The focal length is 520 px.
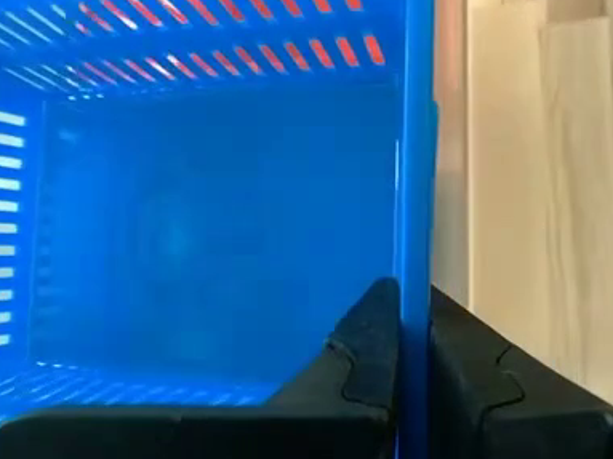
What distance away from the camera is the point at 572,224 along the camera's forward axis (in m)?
0.317

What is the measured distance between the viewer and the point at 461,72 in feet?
1.204

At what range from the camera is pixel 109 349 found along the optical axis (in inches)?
8.23

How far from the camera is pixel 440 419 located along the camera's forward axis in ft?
0.252

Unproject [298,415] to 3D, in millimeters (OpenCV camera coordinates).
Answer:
(0, 13, 36)

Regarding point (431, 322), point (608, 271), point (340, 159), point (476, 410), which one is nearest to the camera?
point (476, 410)

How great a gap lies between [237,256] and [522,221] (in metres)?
0.218

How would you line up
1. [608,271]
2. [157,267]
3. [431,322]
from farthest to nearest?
[608,271]
[157,267]
[431,322]

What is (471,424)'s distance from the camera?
0.206ft

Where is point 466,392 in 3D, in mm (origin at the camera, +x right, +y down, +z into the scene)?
(20, 20, 64)

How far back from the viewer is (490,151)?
13.72 inches

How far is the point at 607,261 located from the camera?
304mm

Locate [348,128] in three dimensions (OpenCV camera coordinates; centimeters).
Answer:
(1.5, -3.6, 18.3)

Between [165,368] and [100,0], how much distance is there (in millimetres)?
127

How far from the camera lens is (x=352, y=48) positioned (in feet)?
0.529

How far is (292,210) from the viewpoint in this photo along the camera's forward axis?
188 millimetres

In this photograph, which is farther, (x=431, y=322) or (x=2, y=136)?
(x=2, y=136)

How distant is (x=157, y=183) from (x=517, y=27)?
0.285 metres

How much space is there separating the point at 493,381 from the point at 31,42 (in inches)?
7.31

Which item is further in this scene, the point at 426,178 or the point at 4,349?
the point at 4,349

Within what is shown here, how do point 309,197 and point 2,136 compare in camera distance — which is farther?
point 2,136

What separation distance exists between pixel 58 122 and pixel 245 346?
0.121 metres

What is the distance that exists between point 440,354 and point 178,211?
0.147m
